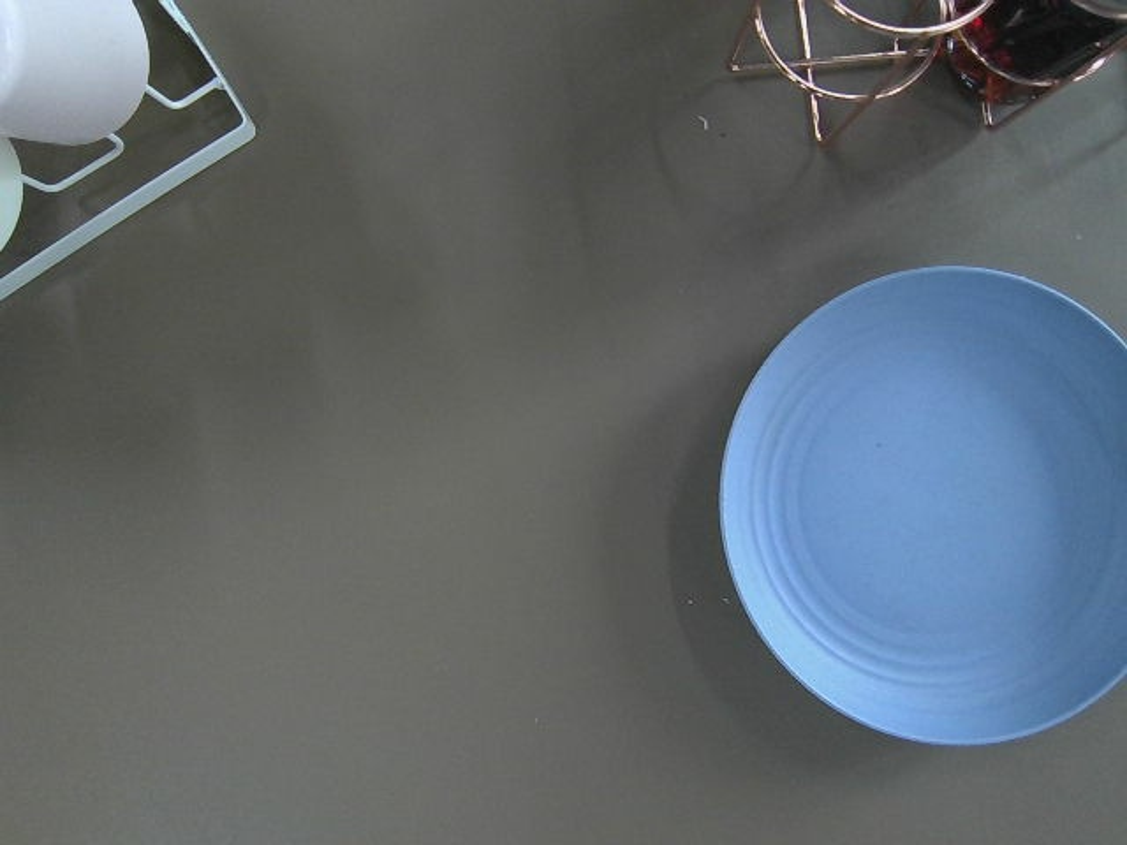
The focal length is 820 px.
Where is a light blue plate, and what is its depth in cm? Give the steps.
Position in the image: (925, 479)
Edge pixels: (923, 270), (923, 740)
Size in the image = 740 - 270 = 470 px
True size ≈ 22.5 cm
Distance from the camera = focal length · true size / size in the image = 820 · 22.5 / 470 = 39.3 cm
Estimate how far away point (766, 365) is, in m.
0.385
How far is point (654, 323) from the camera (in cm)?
41.1
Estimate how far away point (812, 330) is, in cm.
39.0
